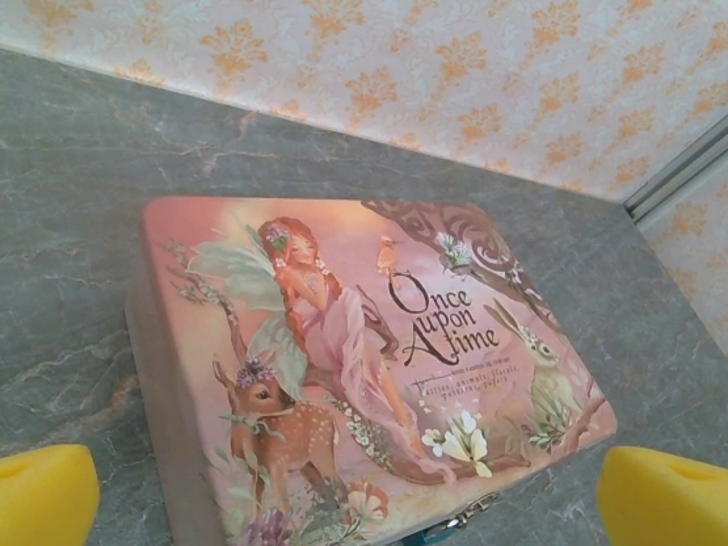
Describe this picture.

A pink box decorated with a fairy, a fawn and a rabbit sits on a grey marbled surface by a floral-patterned wall, with two yellow gripper fingers at the lower edges.

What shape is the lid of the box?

Rectangular with rounded corners

How much distance separates the camera from the surface at (555,494), in m? Answer in JSON.

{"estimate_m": 0.368}

What is the depth value of the pink illustrated tin at pixel (360,358), in m? Answer in JSON.

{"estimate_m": 0.248}

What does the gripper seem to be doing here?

It seems to be approaching a decorated box, perhaps to open it or pick it up.

